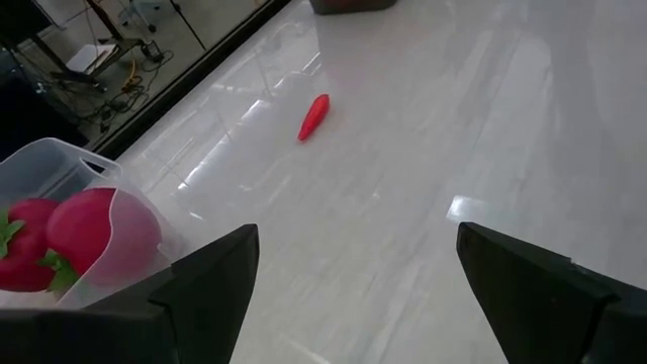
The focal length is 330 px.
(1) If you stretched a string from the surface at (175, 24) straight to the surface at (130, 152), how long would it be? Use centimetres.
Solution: 365.1
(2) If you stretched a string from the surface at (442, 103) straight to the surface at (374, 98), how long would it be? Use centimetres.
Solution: 6.8
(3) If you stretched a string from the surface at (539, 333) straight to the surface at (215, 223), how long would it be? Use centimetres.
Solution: 25.7
